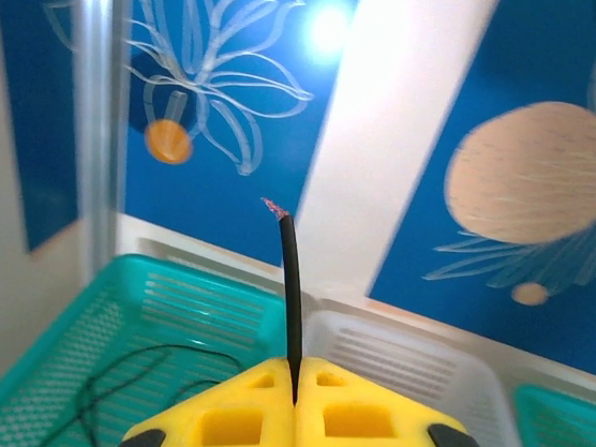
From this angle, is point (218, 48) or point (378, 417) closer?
point (378, 417)

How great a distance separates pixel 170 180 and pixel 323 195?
0.209 meters

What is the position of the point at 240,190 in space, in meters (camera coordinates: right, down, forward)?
(-0.076, -0.044, 0.555)

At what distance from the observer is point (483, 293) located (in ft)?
1.808

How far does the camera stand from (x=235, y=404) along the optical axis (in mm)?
72

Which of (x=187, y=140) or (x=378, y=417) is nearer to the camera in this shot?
(x=378, y=417)

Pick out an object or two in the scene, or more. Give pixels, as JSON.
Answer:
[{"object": "black cable", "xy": [289, 279]}]

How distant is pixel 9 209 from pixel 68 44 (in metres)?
0.189

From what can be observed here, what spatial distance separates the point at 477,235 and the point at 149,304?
1.479 ft

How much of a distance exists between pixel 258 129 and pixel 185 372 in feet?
1.089

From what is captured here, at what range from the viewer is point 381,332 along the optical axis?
0.576 meters

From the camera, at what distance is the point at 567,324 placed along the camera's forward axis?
54.7 centimetres

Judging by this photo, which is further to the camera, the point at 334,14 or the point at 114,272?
the point at 114,272

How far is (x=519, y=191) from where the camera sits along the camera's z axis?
48.0cm

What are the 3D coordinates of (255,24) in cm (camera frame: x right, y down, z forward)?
(-4.6, -21.5, 45.4)

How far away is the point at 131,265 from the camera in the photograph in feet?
1.867

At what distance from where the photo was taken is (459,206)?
0.503 m

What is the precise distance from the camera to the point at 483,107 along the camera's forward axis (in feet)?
1.465
